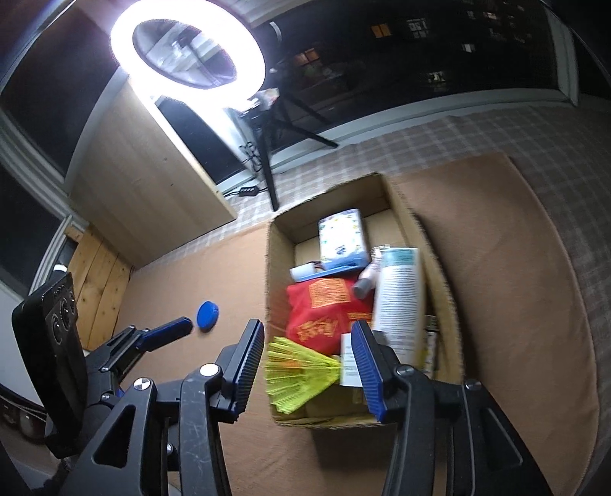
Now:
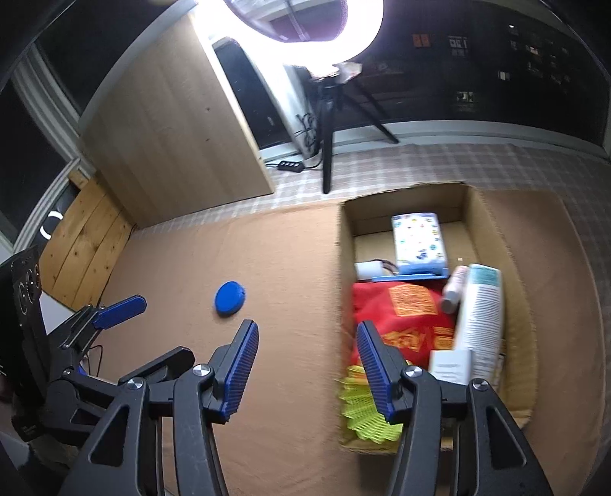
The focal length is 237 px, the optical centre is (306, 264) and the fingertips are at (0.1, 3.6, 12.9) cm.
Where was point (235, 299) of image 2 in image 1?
[210, 315]
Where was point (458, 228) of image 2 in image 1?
[386, 216]
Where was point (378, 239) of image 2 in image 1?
[314, 243]
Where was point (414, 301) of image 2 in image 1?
[328, 293]
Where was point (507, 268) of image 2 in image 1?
[421, 245]
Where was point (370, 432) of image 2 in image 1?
[287, 406]
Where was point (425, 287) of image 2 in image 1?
[342, 278]
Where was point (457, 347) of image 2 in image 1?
[374, 328]
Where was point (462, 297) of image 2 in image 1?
[377, 281]
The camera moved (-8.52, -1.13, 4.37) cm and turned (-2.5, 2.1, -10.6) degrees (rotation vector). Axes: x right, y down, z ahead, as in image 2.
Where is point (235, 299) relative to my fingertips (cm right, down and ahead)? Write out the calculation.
Same point in image 1: (210, 315)
Lens distortion: too large to triangulate
Estimated depth: about 31.4 cm
Right of the camera: about -9.8 cm
Down from the camera: about 4.7 cm
From the fingertips = (right, down, depth) - fingertips = (-9.8, 4.7, 31.4) - (0.1, 3.6, 12.9) = (-9.9, 1.1, 18.5) cm
If I closed now, would that point be between the fingertips? no
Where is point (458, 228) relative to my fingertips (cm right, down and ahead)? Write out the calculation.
Same point in image 1: (386, 216)
Lens distortion: too large to triangulate
Estimated depth: about 25.0 cm
Right of the camera: about 19.0 cm
Down from the camera: about -4.6 cm
From the fingertips = (right, down, depth) - fingertips = (19.0, -4.6, 25.0) - (0.1, 3.6, 12.9) = (18.9, -8.2, 12.1) cm
If I closed now, would that point be between the fingertips? no
